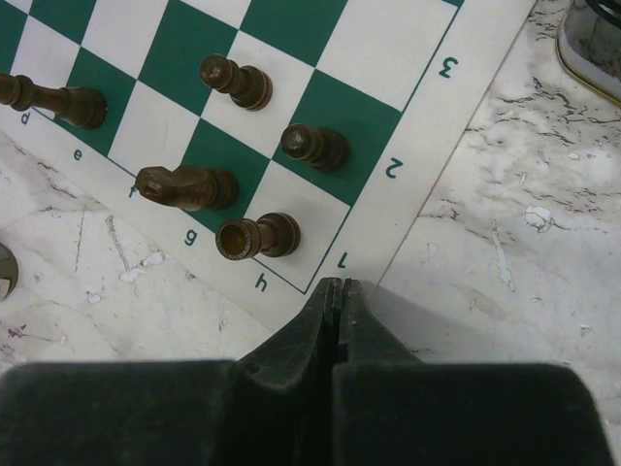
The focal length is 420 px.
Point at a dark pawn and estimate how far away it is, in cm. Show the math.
Pixel: (243, 82)
Opposite edges: (201, 63), (270, 98)
Size in pixels = √((270 − 201)² + (98 − 63)²) = 77 px
True size ≈ 2.7 cm
Depth = focal length × true size ÷ size in pixels = 420 × 2.7 ÷ 77 = 14.7 cm
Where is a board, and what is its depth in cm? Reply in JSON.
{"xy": [380, 67], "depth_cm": 14.4}
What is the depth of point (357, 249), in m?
0.151
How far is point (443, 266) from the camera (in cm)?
14.2
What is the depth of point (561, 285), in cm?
13.1
